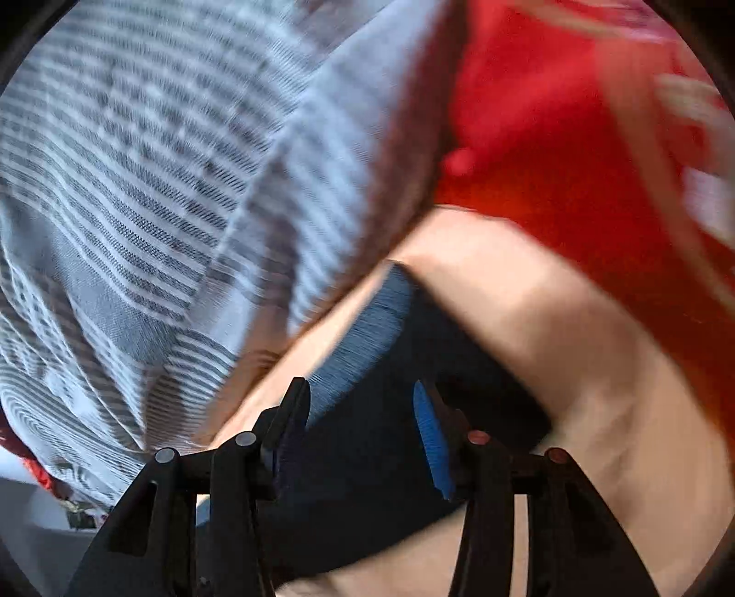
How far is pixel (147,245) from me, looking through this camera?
14.2cm
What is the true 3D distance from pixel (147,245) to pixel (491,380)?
22.3cm
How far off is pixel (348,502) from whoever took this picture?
16.2cm
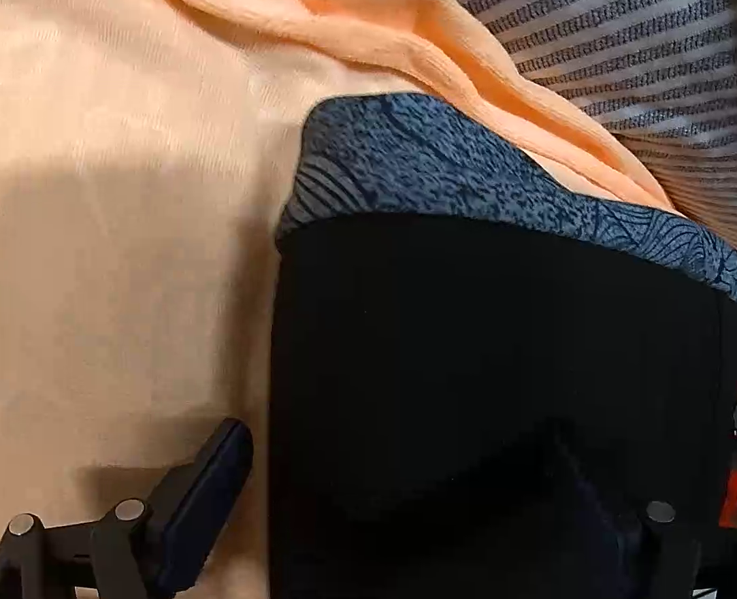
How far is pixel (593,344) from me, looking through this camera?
11.7cm
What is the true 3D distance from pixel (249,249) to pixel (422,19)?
10.3cm
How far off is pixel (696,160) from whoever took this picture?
17.3cm
